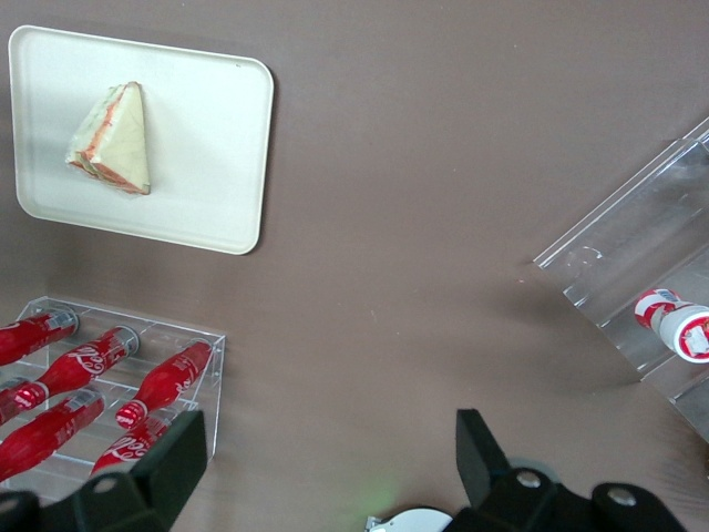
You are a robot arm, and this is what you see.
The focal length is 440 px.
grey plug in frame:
false
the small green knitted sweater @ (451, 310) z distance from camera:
can't see any small green knitted sweater
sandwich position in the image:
(112, 141)
